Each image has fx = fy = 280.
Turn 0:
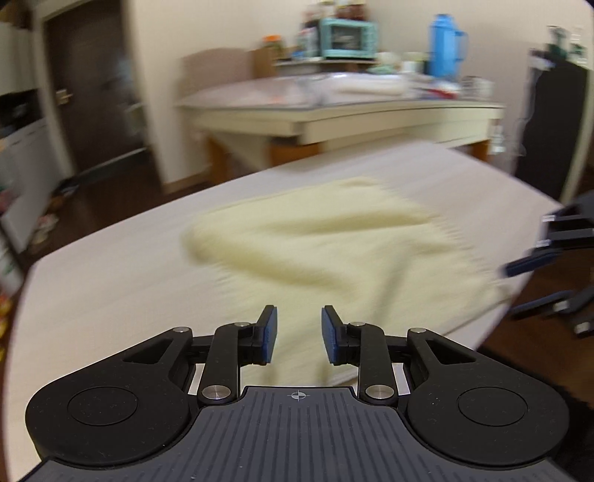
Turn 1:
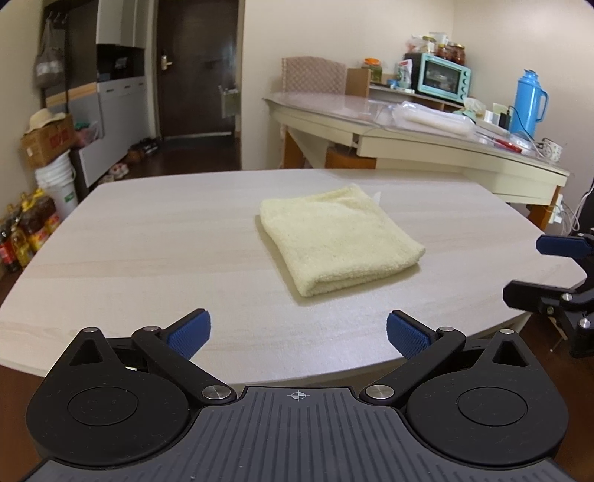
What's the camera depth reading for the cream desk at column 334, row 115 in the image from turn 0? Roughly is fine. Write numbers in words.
forty-five centimetres

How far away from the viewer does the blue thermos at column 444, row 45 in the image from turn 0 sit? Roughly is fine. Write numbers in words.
eighty-four centimetres

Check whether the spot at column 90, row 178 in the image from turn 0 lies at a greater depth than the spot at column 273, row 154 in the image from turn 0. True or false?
true

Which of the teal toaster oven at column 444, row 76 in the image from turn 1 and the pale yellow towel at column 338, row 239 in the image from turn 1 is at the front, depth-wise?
the pale yellow towel

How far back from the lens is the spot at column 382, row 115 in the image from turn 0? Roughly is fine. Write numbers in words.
fifty-one centimetres

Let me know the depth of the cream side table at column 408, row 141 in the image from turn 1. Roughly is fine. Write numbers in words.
fifty centimetres

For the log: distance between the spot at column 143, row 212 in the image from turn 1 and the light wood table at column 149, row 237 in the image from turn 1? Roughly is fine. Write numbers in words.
seven centimetres

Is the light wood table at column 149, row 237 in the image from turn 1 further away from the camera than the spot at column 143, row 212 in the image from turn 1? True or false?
false

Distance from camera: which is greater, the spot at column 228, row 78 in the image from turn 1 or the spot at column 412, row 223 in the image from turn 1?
the spot at column 228, row 78 in the image from turn 1

